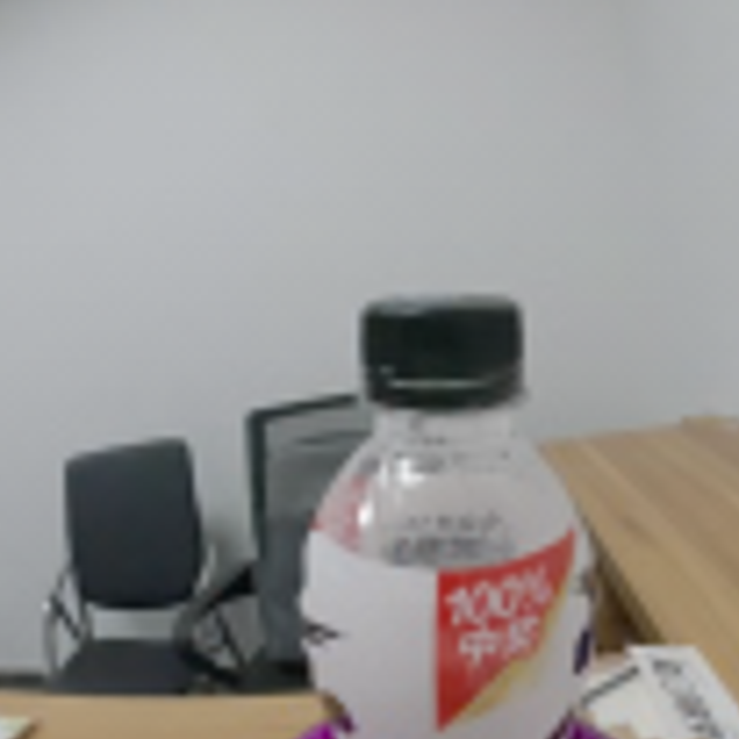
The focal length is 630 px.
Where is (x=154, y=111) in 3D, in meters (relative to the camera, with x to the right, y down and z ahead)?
(-0.594, -0.714, 1.528)

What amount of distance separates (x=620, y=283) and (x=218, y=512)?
120.5cm

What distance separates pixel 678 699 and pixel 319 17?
5.425 feet

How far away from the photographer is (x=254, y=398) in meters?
1.589

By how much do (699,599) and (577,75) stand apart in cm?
136.1

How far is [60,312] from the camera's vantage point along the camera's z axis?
160.4cm

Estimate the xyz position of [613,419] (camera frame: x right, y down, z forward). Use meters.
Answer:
(0.622, 0.117, 1.522)

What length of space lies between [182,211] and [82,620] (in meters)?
1.070

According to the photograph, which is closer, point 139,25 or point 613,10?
point 613,10

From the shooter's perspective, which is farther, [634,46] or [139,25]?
[139,25]

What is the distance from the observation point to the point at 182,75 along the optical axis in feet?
4.962

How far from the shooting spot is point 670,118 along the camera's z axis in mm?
1267

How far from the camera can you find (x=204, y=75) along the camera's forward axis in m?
1.509

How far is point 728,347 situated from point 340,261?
920 mm

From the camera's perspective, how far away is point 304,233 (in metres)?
1.536

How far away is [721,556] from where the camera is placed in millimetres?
618

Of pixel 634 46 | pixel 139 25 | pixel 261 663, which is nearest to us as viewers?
pixel 261 663

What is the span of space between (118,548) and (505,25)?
1616 millimetres

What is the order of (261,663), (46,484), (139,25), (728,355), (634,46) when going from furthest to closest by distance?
1. (46,484)
2. (139,25)
3. (634,46)
4. (728,355)
5. (261,663)

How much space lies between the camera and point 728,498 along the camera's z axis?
2.543 feet

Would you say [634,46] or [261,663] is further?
[634,46]

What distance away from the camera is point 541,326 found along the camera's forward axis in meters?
1.515

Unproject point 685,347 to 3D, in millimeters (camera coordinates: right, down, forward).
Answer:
(748, -73, 1374)
